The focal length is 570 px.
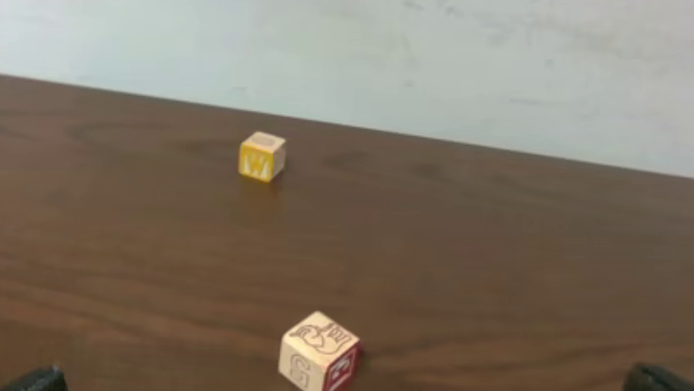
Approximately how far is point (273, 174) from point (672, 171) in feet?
1.571

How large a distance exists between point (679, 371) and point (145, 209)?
38.5 centimetres

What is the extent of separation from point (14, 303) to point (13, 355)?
41 millimetres

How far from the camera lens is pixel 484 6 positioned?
1.926ft

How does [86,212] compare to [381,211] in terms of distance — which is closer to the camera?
[86,212]

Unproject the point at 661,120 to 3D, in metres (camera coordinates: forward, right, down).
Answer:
(0.639, 0.355, -0.084)

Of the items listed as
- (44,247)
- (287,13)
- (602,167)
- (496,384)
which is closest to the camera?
(496,384)

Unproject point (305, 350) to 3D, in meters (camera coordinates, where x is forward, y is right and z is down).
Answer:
(0.287, -0.021, 0.079)

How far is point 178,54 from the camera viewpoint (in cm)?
61.2

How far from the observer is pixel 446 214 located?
491 mm

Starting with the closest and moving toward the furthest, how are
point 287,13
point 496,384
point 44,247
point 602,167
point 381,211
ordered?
point 496,384 → point 44,247 → point 381,211 → point 287,13 → point 602,167

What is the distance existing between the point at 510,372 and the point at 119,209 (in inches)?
11.62

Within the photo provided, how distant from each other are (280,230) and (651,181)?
1.428 feet

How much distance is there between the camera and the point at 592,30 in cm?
59.6

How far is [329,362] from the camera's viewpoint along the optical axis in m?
0.283

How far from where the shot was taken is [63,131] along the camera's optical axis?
508 millimetres

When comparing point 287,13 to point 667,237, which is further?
point 287,13

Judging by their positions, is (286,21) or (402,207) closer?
(402,207)

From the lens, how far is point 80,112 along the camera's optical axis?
549 millimetres

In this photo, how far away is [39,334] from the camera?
305 mm

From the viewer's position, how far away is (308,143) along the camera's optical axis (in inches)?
22.41

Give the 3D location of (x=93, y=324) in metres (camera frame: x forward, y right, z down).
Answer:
(0.317, -0.145, 0.073)

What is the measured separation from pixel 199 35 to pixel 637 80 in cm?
47.7
